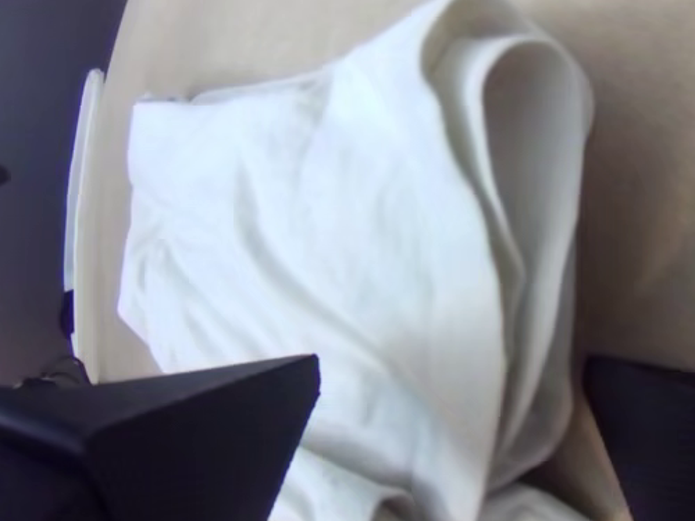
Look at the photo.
Find the depth of point (373, 511).
A: 0.5 in B: 3.8 in C: 1.9 in D: 1.0 in
B
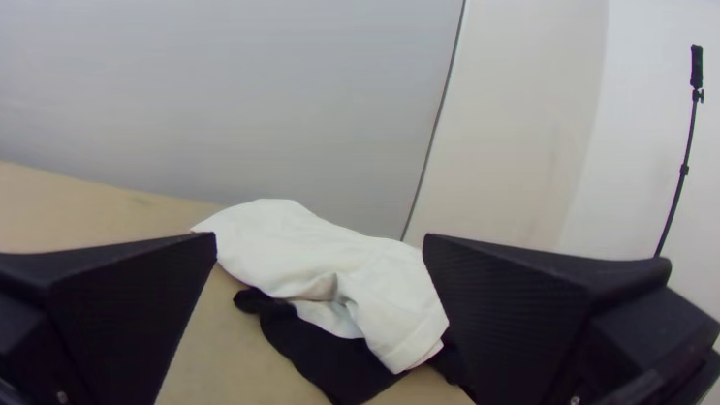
Find the depth of point (516, 173).
A: 11.8 in B: 33.3 in C: 19.8 in D: 7.0 in
B
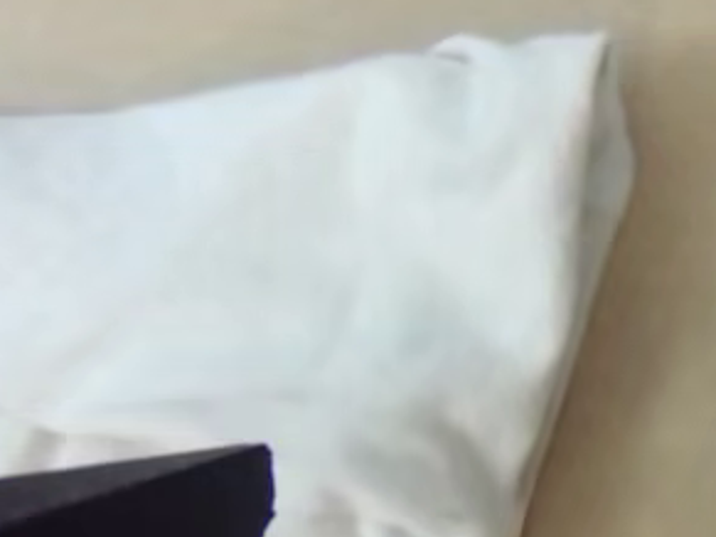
Find the depth of point (281, 102).
A: 4.9 in B: 8.0 in
B
